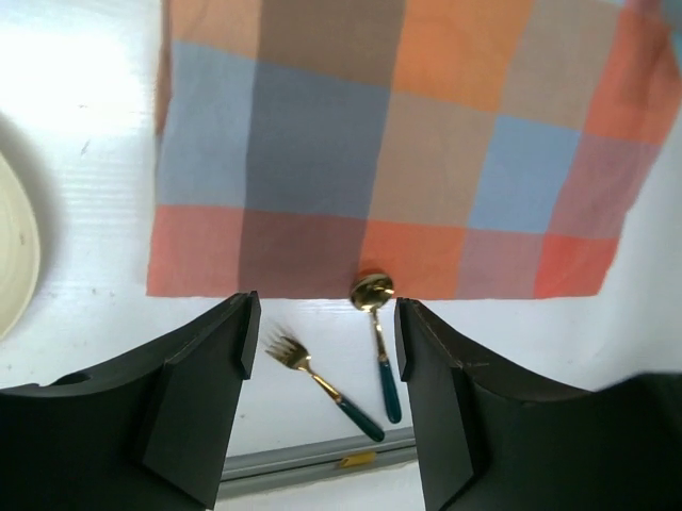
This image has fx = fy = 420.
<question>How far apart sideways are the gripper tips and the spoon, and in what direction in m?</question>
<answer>0.033 metres right</answer>
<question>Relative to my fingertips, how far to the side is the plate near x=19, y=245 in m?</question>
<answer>0.196 metres left</answer>
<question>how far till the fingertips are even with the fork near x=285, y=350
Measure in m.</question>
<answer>0.089 metres</answer>
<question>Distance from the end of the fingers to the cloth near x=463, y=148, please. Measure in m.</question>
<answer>0.258 metres</answer>
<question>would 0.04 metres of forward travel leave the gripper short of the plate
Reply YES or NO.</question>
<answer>YES</answer>
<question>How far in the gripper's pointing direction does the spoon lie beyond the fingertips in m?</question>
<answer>0.128 metres</answer>
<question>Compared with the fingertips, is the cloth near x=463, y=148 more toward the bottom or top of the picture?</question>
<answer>top</answer>
